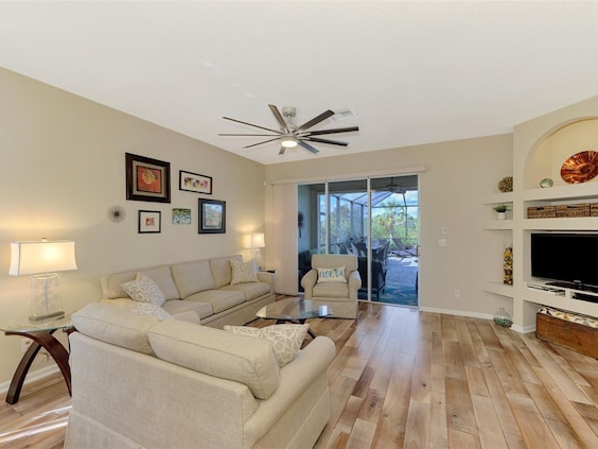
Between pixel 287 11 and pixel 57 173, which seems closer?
pixel 287 11

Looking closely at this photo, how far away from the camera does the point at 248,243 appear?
203 inches

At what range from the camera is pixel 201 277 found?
406 centimetres

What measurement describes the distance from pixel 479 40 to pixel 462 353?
116 inches

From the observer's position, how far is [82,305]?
9.92 feet

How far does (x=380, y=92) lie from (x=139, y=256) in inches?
133

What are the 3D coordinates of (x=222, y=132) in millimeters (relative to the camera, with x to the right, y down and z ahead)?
(-1079, -1306, 4036)

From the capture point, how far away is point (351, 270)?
4686 mm

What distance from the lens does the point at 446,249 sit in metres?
4.42

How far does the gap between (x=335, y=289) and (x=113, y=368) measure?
3115 mm

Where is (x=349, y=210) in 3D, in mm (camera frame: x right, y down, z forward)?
(965, -259, 5305)

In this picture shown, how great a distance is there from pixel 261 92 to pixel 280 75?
0.38 meters

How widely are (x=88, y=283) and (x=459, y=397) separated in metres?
3.71

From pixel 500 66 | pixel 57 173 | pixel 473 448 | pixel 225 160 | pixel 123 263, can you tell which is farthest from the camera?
pixel 225 160

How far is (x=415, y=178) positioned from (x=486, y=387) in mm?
3229

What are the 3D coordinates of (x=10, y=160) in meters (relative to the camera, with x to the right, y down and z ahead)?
(-2.52, -0.56, 2.56)

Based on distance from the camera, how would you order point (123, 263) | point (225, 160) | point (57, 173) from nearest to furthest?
point (57, 173) < point (123, 263) < point (225, 160)

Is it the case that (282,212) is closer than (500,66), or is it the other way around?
(500,66)

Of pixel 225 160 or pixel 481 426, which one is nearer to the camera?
pixel 481 426

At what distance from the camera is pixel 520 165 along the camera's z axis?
3.58 m

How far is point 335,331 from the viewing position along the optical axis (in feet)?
12.1

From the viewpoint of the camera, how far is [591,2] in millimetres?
1644

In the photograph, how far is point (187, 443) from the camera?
52.9 inches
